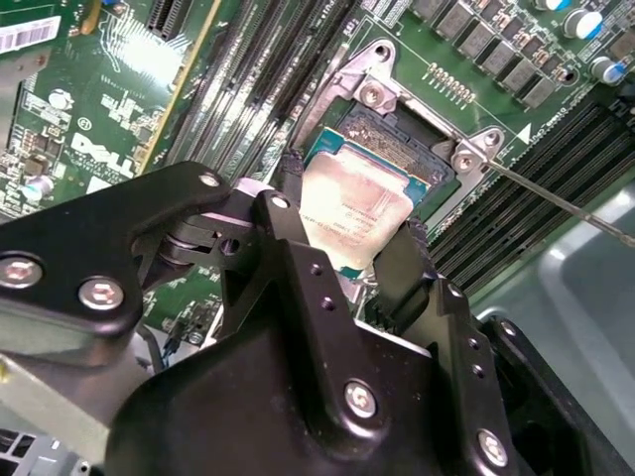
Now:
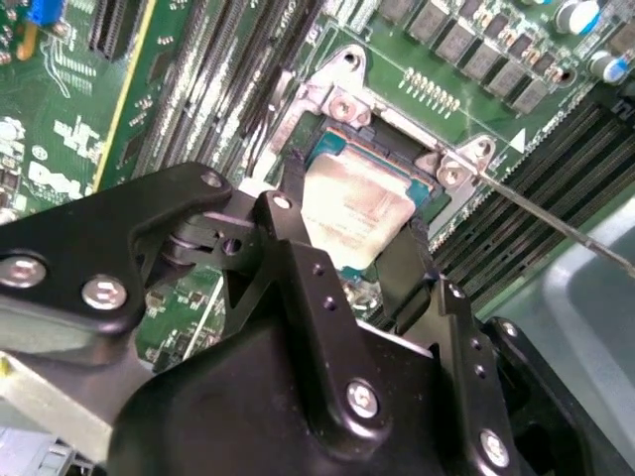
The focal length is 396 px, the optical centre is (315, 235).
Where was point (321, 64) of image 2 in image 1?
[355, 54]
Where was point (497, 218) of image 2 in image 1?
[501, 204]
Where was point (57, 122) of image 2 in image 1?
[104, 95]
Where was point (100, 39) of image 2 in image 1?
[159, 19]
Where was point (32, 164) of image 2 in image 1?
[76, 134]
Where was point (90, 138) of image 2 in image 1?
[134, 111]
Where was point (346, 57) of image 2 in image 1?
[378, 48]
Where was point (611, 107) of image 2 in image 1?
[608, 105]
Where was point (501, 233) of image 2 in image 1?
[504, 218]
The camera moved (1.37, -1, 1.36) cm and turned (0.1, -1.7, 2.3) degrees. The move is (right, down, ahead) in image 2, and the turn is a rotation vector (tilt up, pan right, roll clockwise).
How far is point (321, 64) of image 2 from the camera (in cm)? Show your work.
Same point in image 1: (355, 54)
Lens distortion: small
Corrected for the turn = (355, 54) rotated by (-0.1, 1.7, -2.3) degrees = (360, 53)
Parallax in x = 360 - 321 = 39 px
Pixels from centre = 360 - 315 = 45 px
Depth = (focal length · move right - pixels from centre · move ahead) / parallax = (396 · 1.37 - 45 · 1.36) / 39 = (542.52 - 61.2) / 39 = 481.32 / 39 = 12.3 cm
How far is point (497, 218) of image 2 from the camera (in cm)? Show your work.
Same point in image 1: (501, 204)
Lens distortion: small
Corrected for the turn = (501, 204) rotated by (-0.1, 1.7, -2.3) degrees = (514, 196)
Parallax in y = 196 - 218 = -22 px
Pixels from centre = 196 - 235 = -39 px
Depth = (focal length · move down - pixels from centre · move ahead) / parallax = (396 · (-1) - (-39) · 1.36) / (-22) = (-396 - (-53.04)) / (-22) = -342.96 / (-22) = 15.6 cm
